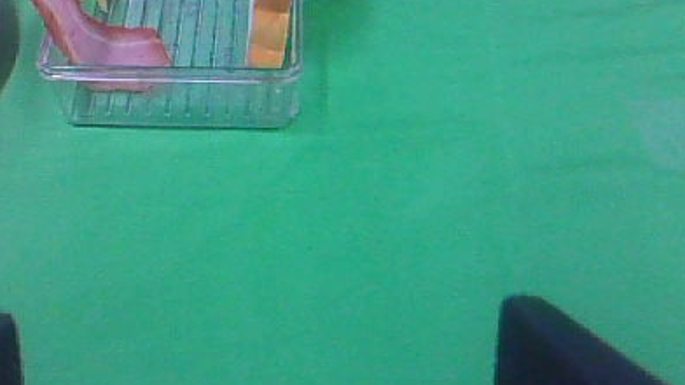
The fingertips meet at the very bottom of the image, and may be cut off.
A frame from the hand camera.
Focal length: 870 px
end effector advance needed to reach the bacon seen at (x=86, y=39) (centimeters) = 37.7
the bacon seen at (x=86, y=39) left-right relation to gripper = left
